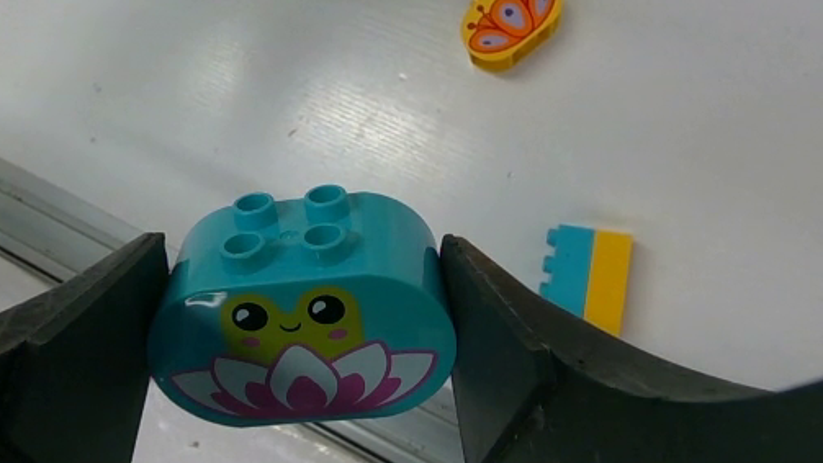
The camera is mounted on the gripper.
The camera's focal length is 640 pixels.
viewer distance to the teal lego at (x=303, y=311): 12.1 cm
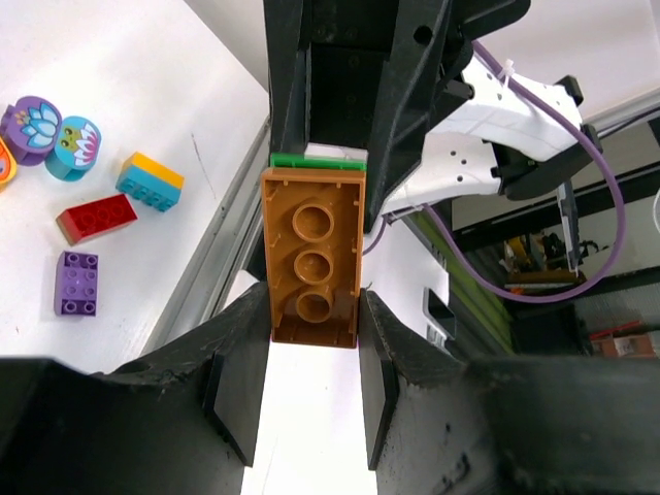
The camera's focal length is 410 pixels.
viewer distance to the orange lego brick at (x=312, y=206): 12.6 cm
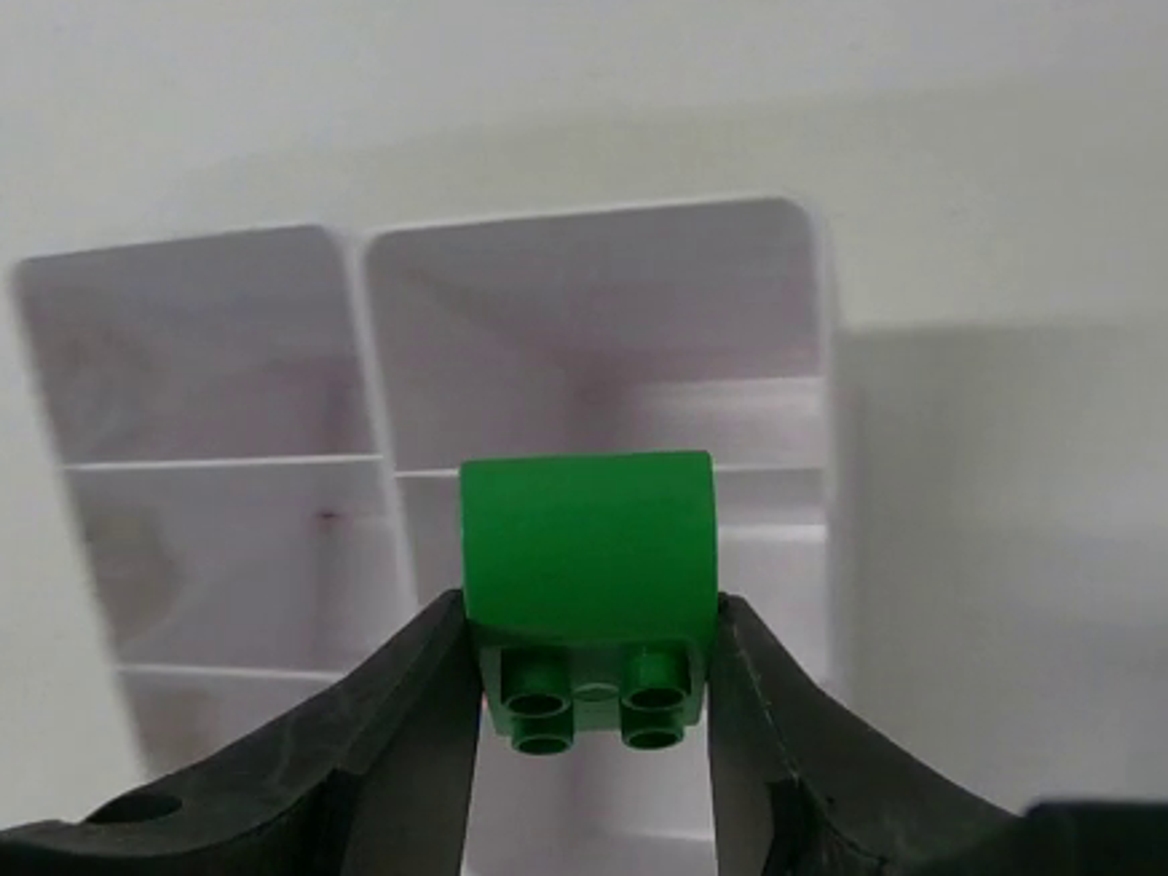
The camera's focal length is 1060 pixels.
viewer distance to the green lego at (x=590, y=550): 13.7 cm
